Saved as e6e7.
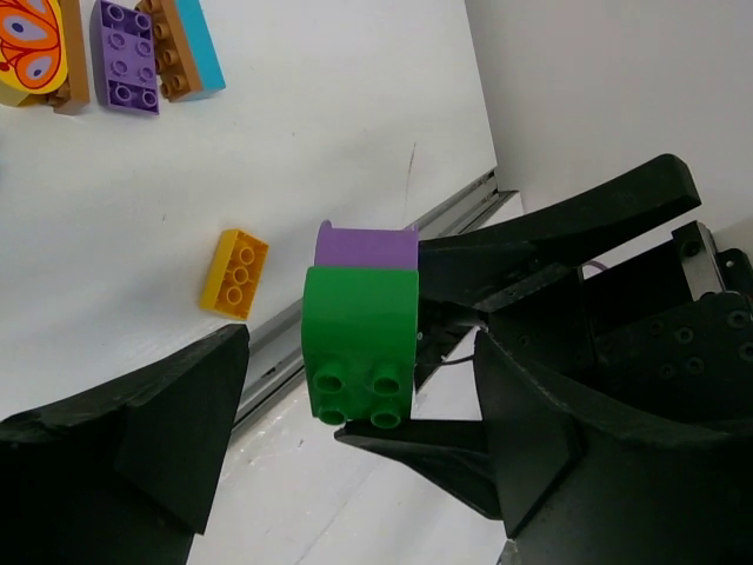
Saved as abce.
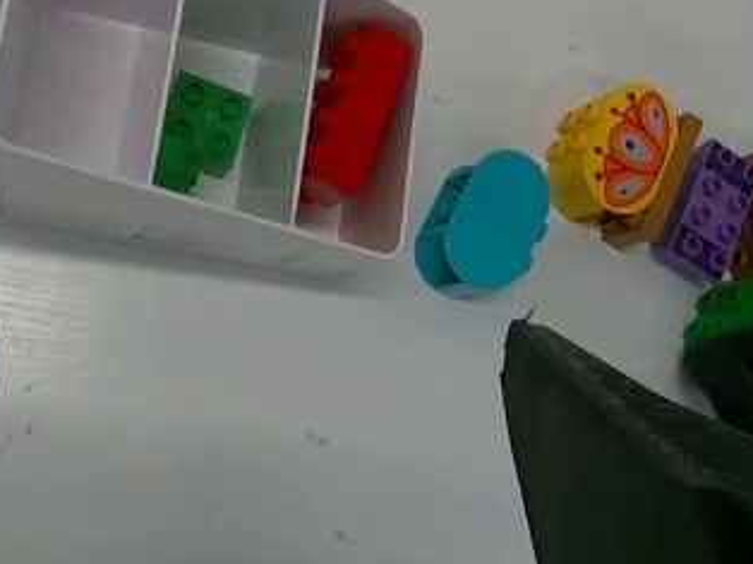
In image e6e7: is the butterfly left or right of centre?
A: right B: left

B: left

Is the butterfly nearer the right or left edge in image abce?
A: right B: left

A: right

